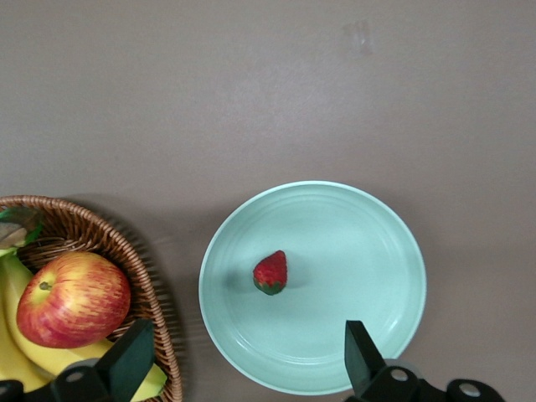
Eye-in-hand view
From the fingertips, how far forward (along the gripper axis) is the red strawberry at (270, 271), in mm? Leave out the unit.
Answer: 105
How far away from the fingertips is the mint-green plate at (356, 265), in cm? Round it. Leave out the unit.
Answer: 16
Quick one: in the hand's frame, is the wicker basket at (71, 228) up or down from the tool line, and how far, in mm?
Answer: up 31
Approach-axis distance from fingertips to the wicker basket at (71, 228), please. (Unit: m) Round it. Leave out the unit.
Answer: 0.12
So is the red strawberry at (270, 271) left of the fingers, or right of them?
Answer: right
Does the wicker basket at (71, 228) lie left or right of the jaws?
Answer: left
